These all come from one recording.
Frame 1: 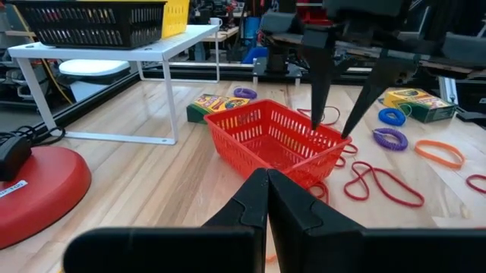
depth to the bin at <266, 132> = 0.39 metres.
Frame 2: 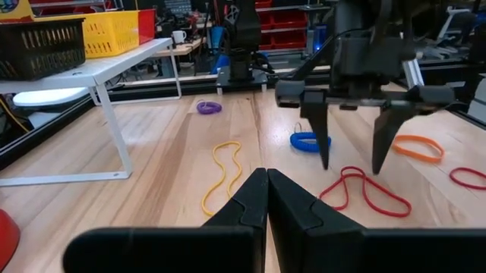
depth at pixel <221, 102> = 0.55 metres.
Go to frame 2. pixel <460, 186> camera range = 0.26 metres.
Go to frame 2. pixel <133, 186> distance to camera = 0.31 metres.
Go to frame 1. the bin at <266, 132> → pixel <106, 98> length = 0.37 metres.
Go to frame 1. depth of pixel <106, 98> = 0.53 metres.
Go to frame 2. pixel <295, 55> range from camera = 3.67 metres.
